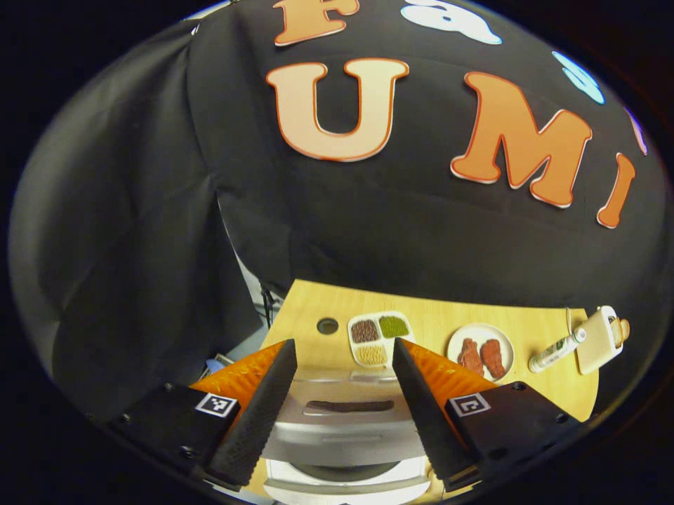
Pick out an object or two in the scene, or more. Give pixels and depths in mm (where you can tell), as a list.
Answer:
- tray [379,338]: 492 mm
- raised lid [342,414]

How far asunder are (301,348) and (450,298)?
1.474 feet

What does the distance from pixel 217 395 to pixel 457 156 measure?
1.628 ft

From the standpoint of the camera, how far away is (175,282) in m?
0.594

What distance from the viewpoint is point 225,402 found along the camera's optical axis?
0.061 m

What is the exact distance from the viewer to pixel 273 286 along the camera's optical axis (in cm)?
99.2

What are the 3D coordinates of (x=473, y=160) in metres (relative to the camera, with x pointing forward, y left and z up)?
(0.346, -0.264, 0.206)

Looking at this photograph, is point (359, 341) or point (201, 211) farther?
point (201, 211)

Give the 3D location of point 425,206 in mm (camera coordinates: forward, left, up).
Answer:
(448, -190, 114)

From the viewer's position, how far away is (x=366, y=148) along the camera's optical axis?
1.393ft

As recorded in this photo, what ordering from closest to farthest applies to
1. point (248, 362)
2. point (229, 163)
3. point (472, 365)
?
point (248, 362) < point (472, 365) < point (229, 163)

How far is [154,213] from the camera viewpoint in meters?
0.468

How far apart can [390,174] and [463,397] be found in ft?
1.499

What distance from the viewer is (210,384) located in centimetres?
7.8

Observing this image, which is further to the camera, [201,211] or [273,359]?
[201,211]

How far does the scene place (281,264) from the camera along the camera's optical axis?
2.901ft

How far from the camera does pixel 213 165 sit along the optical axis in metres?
0.613

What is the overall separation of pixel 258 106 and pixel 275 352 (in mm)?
653
